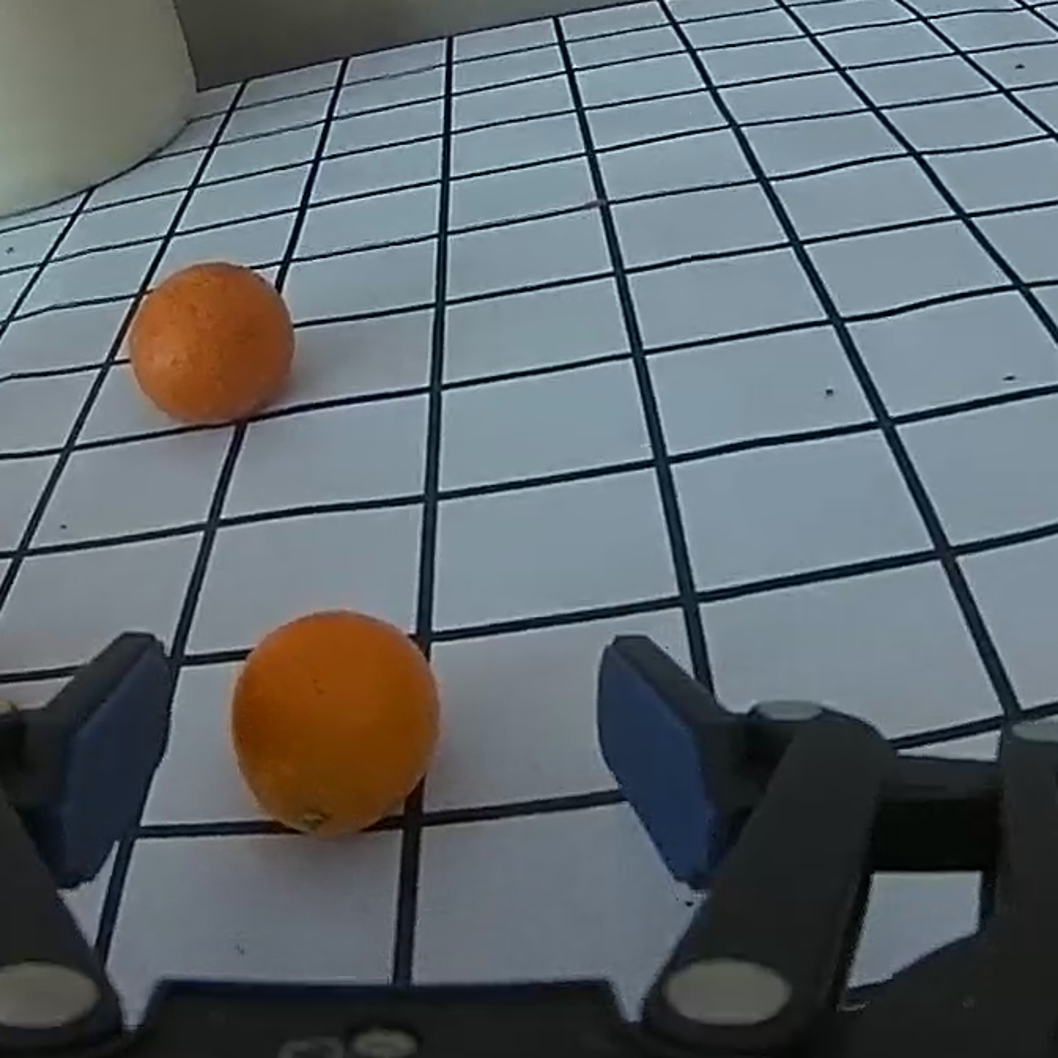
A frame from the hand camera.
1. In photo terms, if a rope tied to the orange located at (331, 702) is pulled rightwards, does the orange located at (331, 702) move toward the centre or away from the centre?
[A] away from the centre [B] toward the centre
B
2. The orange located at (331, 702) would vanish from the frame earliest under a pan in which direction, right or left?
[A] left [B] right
B
